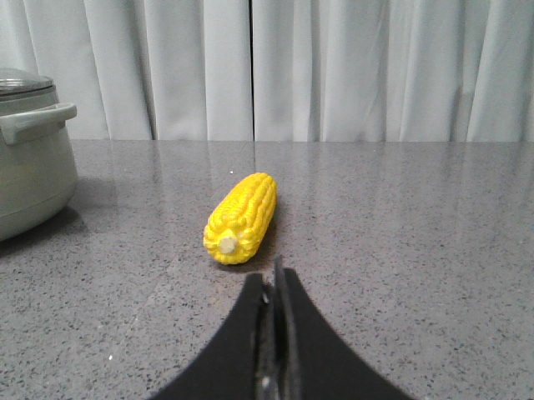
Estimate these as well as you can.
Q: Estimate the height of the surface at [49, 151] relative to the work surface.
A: 8.2 cm.
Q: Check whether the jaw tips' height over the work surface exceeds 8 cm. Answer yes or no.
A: Yes.
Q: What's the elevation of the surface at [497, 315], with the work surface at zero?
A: 0.0 cm.
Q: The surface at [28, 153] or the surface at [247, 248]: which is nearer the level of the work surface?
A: The surface at [247, 248].
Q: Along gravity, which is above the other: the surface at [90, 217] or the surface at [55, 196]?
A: The surface at [55, 196].
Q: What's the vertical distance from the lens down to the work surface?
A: 17.6 cm.
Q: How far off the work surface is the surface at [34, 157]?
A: 8.0 cm.
